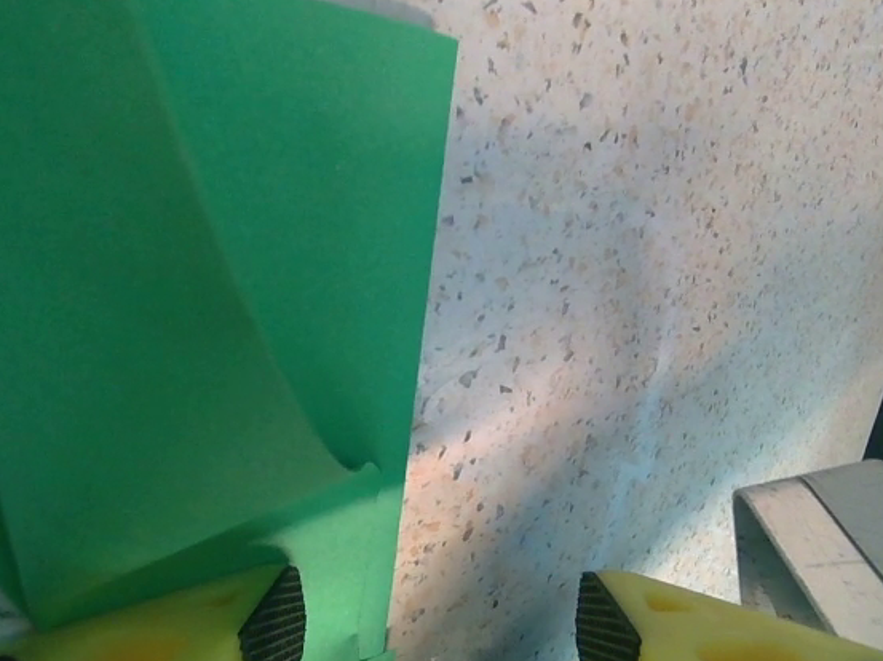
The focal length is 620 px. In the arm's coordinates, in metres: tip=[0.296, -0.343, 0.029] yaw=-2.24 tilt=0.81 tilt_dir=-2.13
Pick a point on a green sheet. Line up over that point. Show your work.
Green sheet: pixel (181, 181)
Spot straight below the gripper: (366, 545)
Error right in the image ≈ -0.022 m
Error up in the image ≈ 0.060 m
Image right, in the arm's axes = (cos(yaw), sin(yaw)) = (cos(-2.24), sin(-2.24)) = (-0.620, -0.784)
Image up, in the arm's axes = (-sin(yaw), cos(yaw)) = (0.784, -0.620)
Move = error right · image right + error up · image up = -0.022 · (-0.620, -0.784) + 0.060 · (0.784, -0.620) = (0.061, -0.020) m
Goal = tip + move = (0.296, -0.343) + (0.061, -0.020) = (0.357, -0.363) m
Length of the move = √(0.061² + (-0.020)²) = 0.064 m
Already lined up (within 0.02 m)? 0.064 ≥ 0.02, so no
